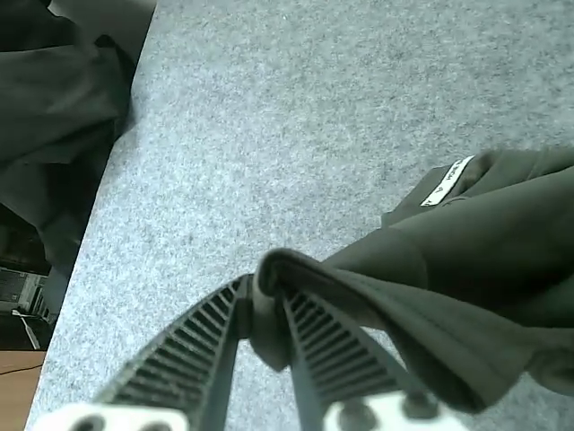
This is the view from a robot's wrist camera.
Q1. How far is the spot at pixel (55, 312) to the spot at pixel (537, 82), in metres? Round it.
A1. 0.95

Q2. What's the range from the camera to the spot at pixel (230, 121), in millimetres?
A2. 388

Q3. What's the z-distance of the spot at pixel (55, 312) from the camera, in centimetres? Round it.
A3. 88

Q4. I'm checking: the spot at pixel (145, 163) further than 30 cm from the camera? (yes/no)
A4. Yes.

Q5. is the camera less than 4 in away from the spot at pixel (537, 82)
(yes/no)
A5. No.

